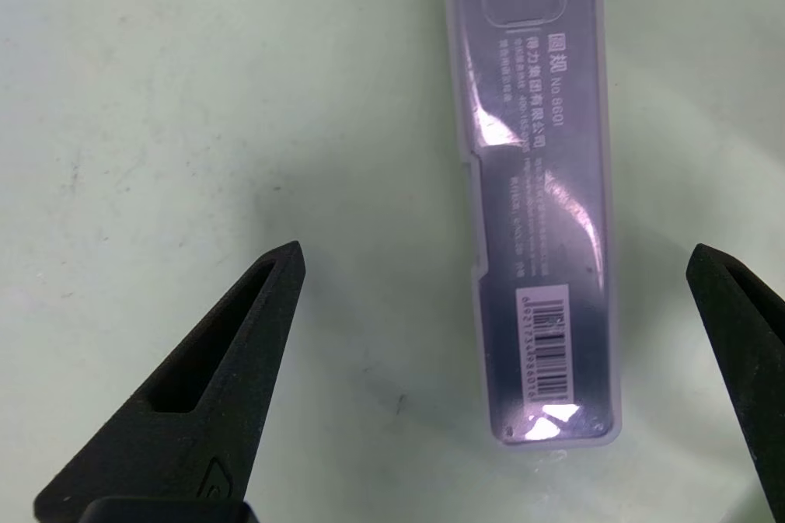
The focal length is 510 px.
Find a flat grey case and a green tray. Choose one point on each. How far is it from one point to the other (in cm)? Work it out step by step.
Flat grey case: at (542, 194), depth ≈ 12.1 cm
Green tray: at (143, 154), depth ≈ 13.8 cm
Gap in the image plane ≈ 10.7 cm
Depth gap = 13.8 − 12.1 = 1.7 cm
Distance = √(gap in the image plane² + depth gap²) = √(10.7² + 1.7²) = 10.8 cm
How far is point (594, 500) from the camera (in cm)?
15.0
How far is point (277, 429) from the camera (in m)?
0.150
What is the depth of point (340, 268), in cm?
14.1
